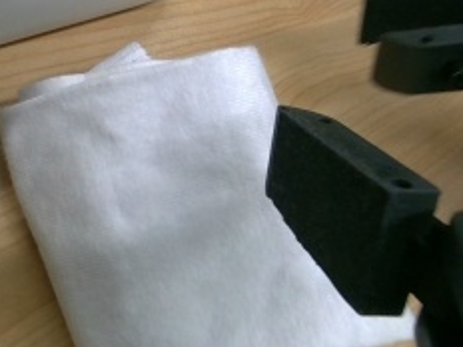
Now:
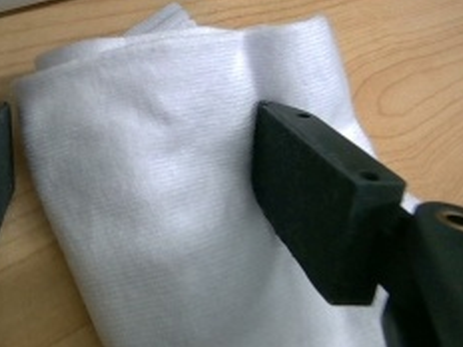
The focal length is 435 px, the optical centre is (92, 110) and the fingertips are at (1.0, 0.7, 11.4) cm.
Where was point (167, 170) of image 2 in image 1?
[113, 179]
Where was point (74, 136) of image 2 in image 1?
[44, 155]
